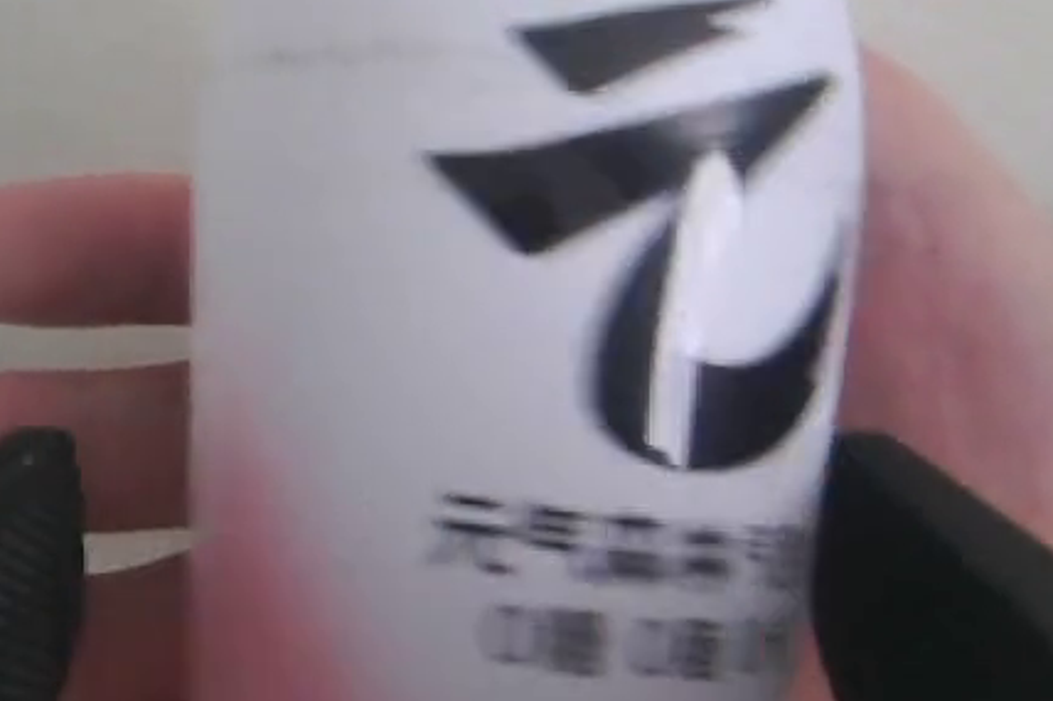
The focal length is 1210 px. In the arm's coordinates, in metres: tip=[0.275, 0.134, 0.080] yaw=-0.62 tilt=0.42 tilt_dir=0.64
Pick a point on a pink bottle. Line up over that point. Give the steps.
Pink bottle: at (527, 257)
Going straight down, the gripper lands at: (462, 521)
Error right in the picture ≈ -0.002 m
Error up in the picture ≈ 0.027 m
Picture right, in the arm's axes = (cos(yaw), sin(yaw)) = (cos(-0.62), sin(-0.62)) = (0.814, -0.581)
Picture up, in the arm's axes = (-sin(yaw), cos(yaw)) = (0.581, 0.814)
Move = error right × picture right + error up × picture up = -0.002 × (0.814, -0.581) + 0.027 × (0.581, 0.814) = (0.014, 0.023) m
Goal = tip + move = (0.275, 0.134) + (0.014, 0.023) = (0.289, 0.157) m
Length of the move = √(0.014² + 0.023²) = 0.027 m
Lined up to begin with (within 0.02 m)? 0.027 ≥ 0.02, so no
